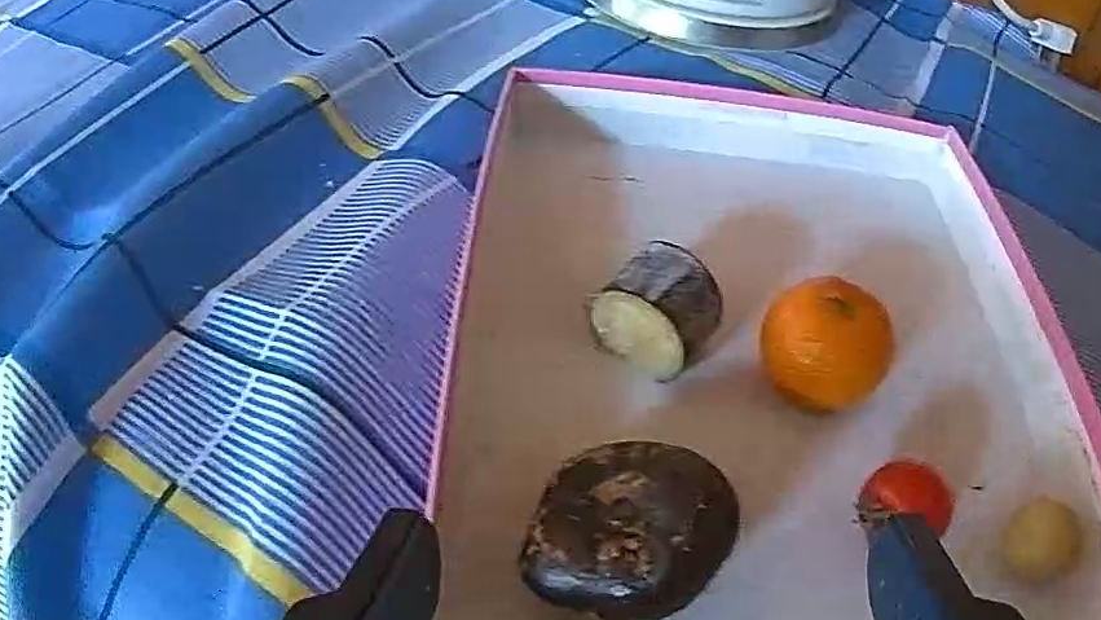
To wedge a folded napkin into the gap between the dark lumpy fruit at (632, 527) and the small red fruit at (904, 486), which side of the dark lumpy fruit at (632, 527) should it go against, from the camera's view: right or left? Right
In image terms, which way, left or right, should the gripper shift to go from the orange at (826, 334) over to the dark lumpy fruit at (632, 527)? Left
